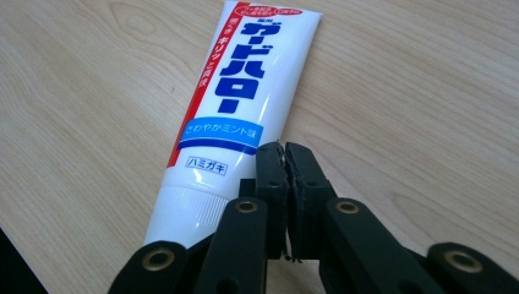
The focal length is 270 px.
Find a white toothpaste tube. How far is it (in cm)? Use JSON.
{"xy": [236, 114], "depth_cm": 11.1}
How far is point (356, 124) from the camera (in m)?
0.14
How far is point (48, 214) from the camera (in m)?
0.13
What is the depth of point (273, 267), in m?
0.12
